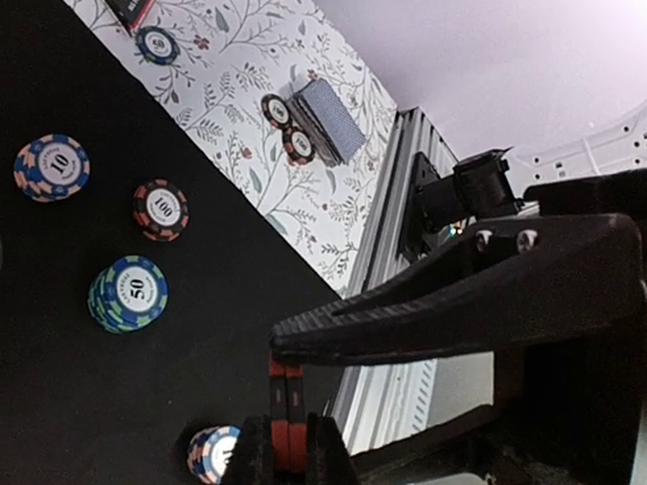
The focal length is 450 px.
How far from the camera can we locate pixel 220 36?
1.306ft

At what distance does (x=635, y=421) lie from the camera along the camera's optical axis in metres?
0.079

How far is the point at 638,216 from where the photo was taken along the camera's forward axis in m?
0.089

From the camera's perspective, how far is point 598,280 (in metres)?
0.074

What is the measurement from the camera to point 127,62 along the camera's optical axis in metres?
0.305

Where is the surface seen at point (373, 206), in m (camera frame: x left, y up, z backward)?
(-0.057, 0.041, -0.512)

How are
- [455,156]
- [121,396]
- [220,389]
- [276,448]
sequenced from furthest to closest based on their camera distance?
[455,156]
[220,389]
[121,396]
[276,448]

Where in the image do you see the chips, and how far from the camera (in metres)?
(287, 384), 0.090 metres

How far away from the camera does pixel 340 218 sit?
458mm

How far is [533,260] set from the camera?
8.0cm

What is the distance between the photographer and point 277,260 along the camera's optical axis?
14.63 inches

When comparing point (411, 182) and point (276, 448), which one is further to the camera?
point (411, 182)

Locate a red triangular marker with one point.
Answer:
[125,1]

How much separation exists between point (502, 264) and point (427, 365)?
17.66 inches

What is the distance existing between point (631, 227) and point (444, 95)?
0.686 meters

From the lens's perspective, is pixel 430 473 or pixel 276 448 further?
pixel 430 473

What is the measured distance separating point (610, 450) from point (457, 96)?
0.692 meters

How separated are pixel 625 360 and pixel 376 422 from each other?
13.88 inches

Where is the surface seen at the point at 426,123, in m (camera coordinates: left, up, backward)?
(-0.176, 0.199, -0.728)
